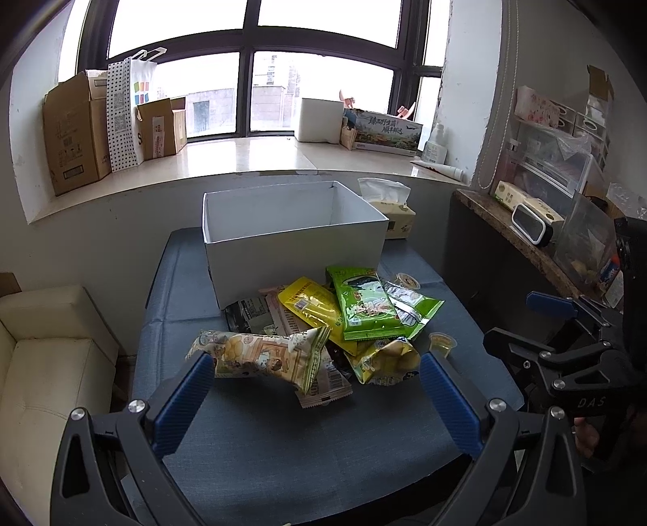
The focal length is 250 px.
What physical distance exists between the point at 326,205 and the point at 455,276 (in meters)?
0.786

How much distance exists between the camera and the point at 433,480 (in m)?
0.215

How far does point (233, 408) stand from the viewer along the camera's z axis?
0.850 ft

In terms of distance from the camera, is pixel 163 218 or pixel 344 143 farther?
pixel 344 143

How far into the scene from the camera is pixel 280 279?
385 millimetres

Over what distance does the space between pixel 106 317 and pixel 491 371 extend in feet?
3.545

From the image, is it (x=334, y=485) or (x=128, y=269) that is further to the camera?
(x=128, y=269)

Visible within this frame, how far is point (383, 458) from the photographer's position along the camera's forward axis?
0.228 metres

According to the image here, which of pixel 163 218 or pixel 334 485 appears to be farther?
pixel 163 218

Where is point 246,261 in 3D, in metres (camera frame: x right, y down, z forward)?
(-0.102, -0.026, 0.339)

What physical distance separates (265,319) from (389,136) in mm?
856

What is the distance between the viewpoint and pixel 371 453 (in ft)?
0.766

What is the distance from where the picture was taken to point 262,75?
29.78 inches

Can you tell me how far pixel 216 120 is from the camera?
0.835m

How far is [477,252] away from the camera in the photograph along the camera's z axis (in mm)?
949

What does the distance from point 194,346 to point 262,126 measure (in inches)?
39.30

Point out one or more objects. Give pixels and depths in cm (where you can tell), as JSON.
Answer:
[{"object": "cream sofa", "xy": [44, 347]}, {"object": "blue table", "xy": [282, 436], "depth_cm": 24.3}, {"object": "small jelly cup", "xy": [441, 344], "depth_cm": 32.9}, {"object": "yellow packet", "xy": [311, 307], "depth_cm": 31.4}, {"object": "green packet", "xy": [364, 304], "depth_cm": 32.5}, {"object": "empty white box", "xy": [294, 239], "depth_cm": 34.6}]

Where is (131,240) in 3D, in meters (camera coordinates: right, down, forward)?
(-0.494, -0.105, 0.512)
